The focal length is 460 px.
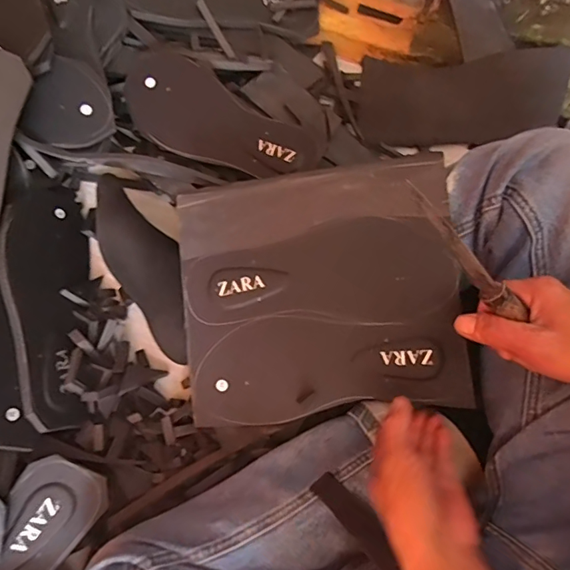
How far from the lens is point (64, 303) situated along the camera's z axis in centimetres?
48.4

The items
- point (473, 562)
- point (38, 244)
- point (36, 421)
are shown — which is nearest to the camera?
point (473, 562)

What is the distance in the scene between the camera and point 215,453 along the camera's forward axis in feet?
1.492

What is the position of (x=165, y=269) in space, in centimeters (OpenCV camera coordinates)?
(-12.4, -1.6, 47.8)

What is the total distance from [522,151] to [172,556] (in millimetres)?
442

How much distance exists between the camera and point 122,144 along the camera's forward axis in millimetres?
580

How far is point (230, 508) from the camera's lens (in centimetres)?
39.5

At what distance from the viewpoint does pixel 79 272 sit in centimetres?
51.7

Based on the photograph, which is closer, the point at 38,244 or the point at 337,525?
the point at 337,525

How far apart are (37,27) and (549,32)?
23.07 inches

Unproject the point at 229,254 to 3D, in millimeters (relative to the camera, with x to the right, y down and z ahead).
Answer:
(-54, -30, 447)

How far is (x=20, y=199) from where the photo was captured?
478 millimetres

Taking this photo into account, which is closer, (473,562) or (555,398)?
(473,562)

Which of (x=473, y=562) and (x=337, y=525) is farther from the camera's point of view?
(x=337, y=525)

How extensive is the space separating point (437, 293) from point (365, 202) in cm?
10.6

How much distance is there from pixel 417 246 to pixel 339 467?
0.707 feet

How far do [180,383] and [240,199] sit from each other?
0.689 feet

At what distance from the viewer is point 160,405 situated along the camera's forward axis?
0.482m

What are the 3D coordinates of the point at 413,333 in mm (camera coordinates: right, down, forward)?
(118, 45, 422)

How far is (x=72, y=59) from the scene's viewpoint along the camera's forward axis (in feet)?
1.690

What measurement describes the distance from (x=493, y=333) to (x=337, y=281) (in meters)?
0.147

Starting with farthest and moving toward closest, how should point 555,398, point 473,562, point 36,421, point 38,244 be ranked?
point 38,244, point 36,421, point 555,398, point 473,562

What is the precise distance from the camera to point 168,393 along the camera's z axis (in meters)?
0.499
